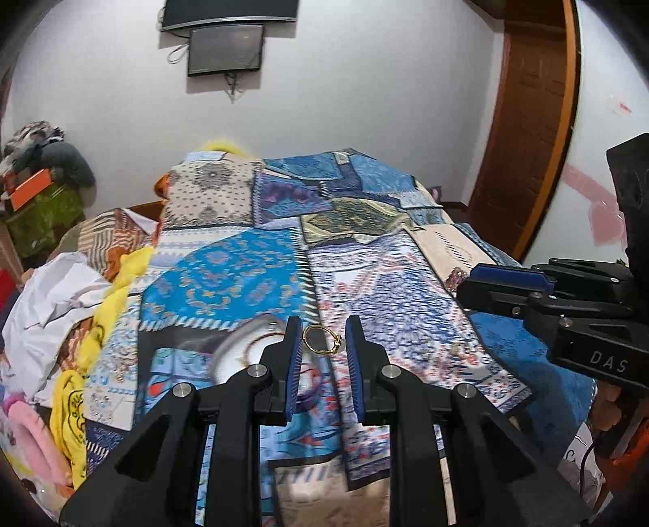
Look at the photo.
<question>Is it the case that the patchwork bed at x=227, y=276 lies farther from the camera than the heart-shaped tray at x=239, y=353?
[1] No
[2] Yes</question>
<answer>[2] Yes</answer>
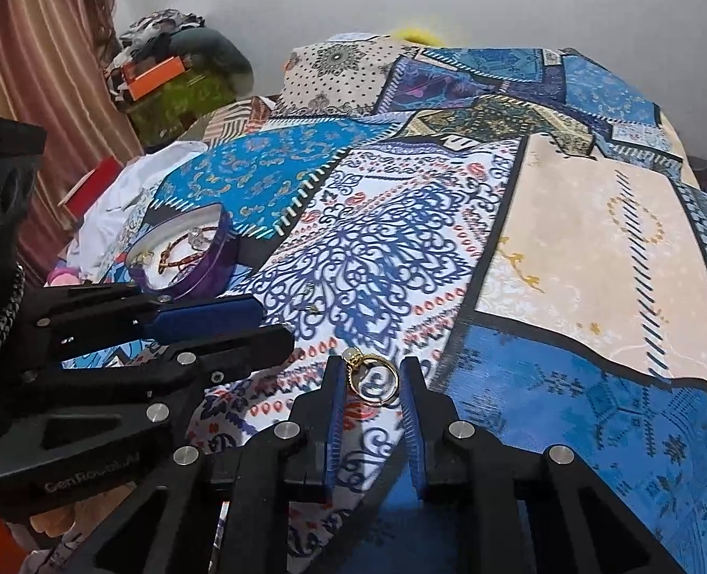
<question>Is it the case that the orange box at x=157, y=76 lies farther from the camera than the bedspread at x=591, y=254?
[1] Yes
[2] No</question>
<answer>[1] Yes</answer>
